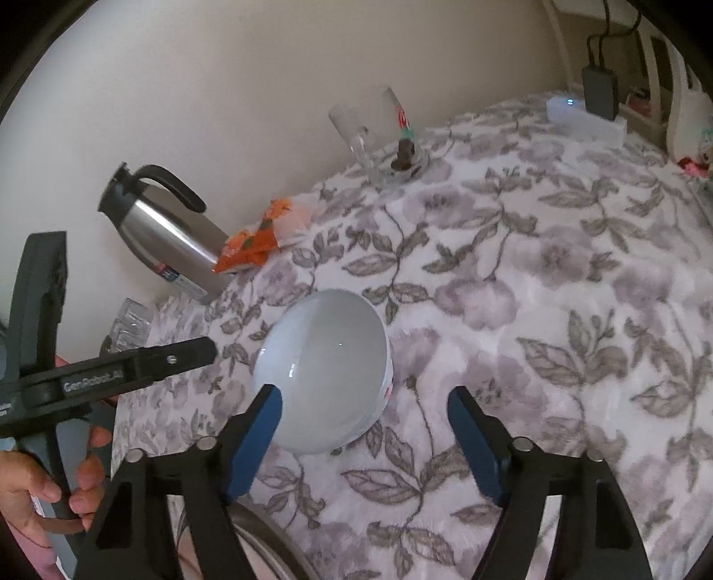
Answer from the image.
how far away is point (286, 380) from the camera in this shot 8.1 inches
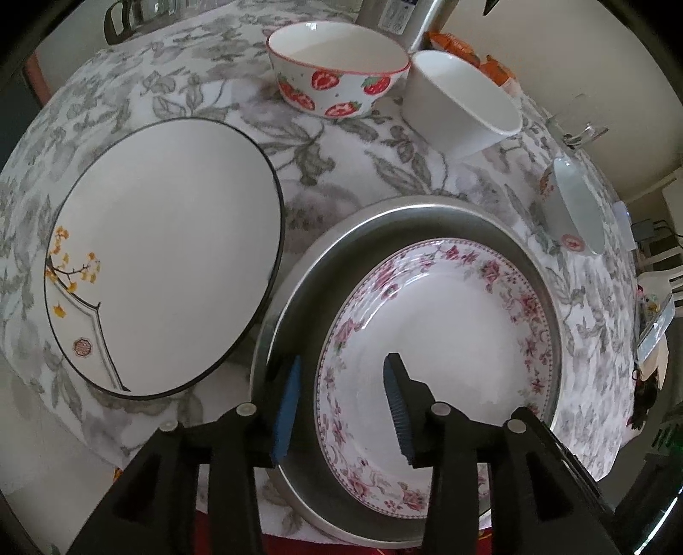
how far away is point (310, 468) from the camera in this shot 4.4 inches
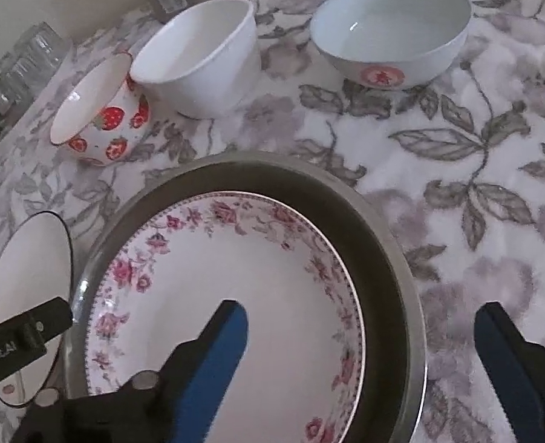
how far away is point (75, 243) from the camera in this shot 12.4 inches
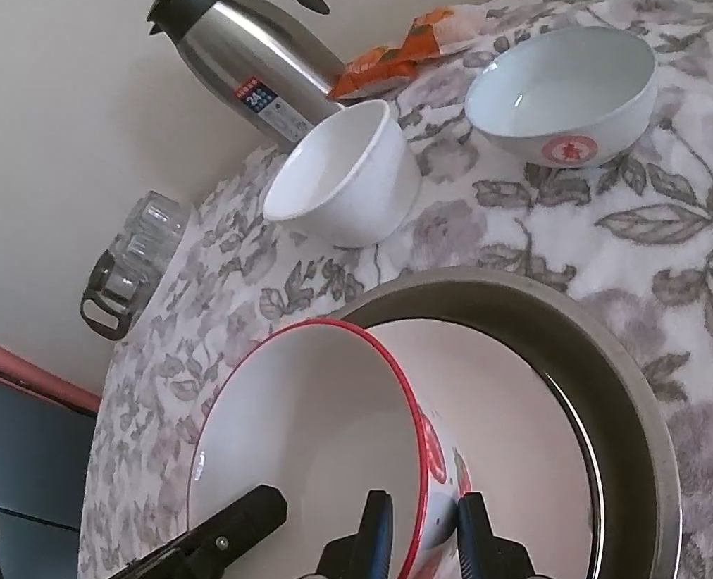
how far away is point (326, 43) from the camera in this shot 21.5 inches
